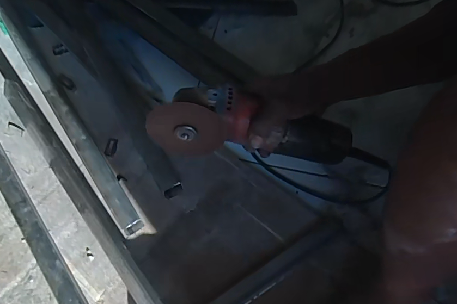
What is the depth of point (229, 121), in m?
0.431
